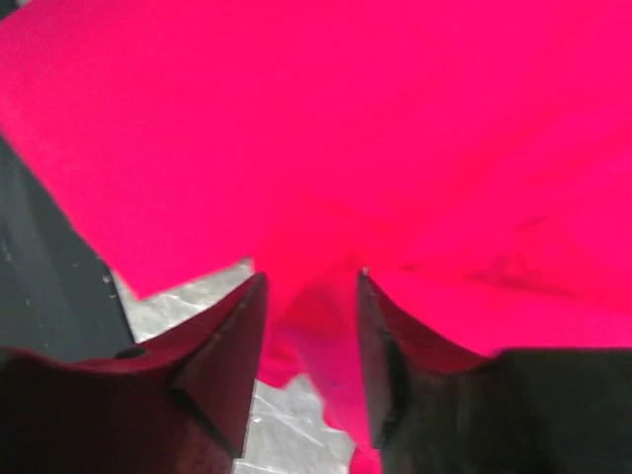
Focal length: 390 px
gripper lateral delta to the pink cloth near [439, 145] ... 7.1 centimetres to the right
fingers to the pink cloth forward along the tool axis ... 10.2 centimetres
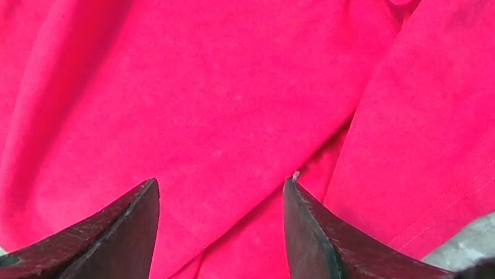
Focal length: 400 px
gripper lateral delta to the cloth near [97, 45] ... 9.1 centimetres to the left
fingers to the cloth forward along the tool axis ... 14.8 centimetres
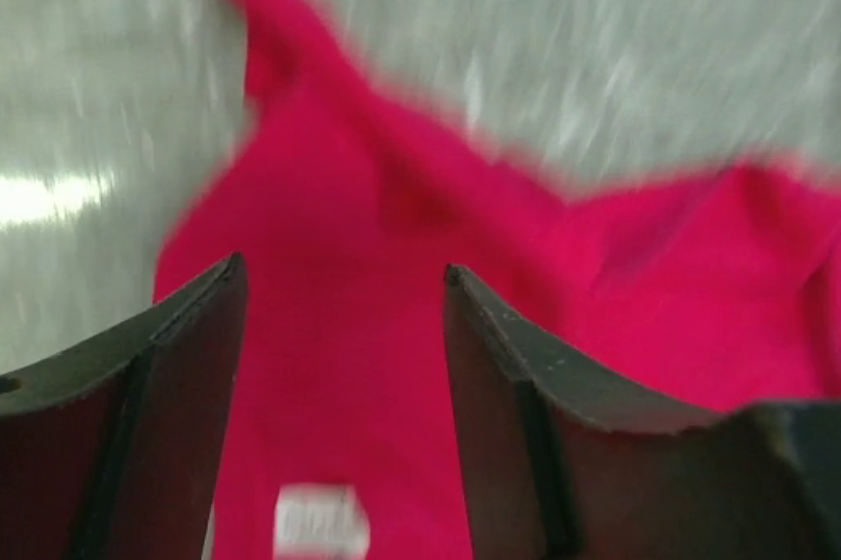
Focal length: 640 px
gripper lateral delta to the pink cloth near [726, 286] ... 21.9 centimetres to the right
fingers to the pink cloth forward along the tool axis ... 12.3 centimetres
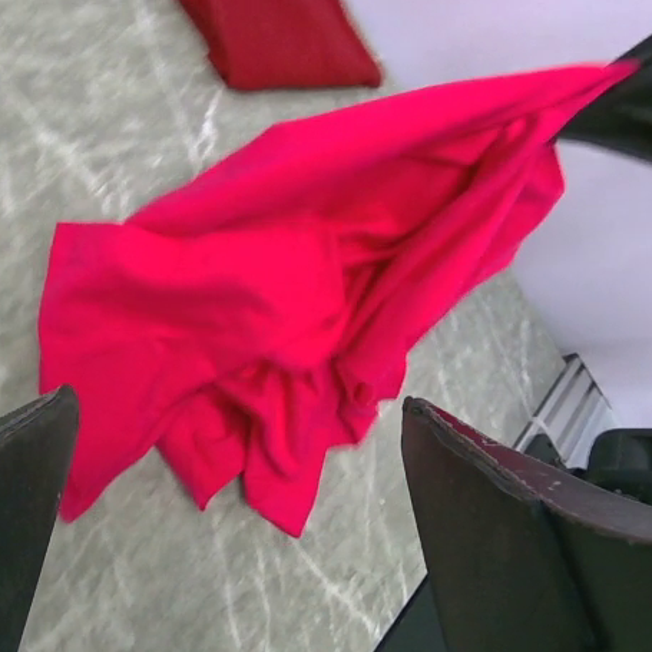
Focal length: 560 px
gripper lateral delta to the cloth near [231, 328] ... 1.3 centimetres to the left
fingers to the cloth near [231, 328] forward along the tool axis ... 13.1 centimetres
